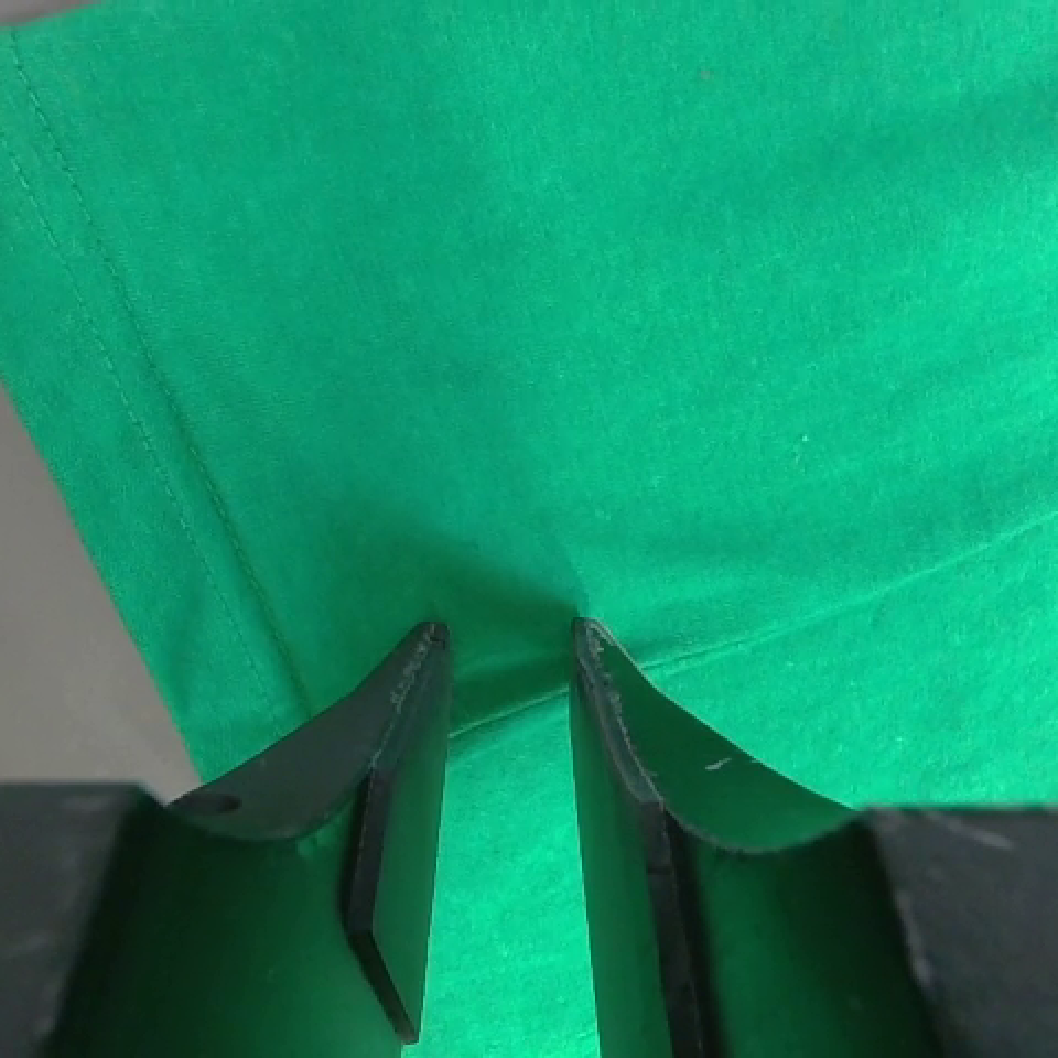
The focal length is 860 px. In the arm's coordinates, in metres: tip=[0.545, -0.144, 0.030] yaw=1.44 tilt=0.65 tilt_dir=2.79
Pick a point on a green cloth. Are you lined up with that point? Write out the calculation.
Green cloth: at (741, 331)
Going straight down, the gripper lands at: (503, 635)
Error right in the image ≈ 0.039 m
Error up in the image ≈ 0.053 m
Image right, in the arm's axes = (cos(yaw), sin(yaw)) = (cos(1.44), sin(1.44)) = (0.130, 0.991)
Image up, in the arm's axes = (-sin(yaw), cos(yaw)) = (-0.991, 0.130)
Move = error right × image right + error up × image up = 0.039 × (0.130, 0.991) + 0.053 × (-0.991, 0.130) = (-0.047, 0.046) m
Goal = tip + move = (0.545, -0.144) + (-0.047, 0.046) = (0.498, -0.098) m
Length of the move = √((-0.047)² + 0.046²) = 0.066 m
Lined up (within 0.02 m)? 0.066 ≥ 0.02, so no
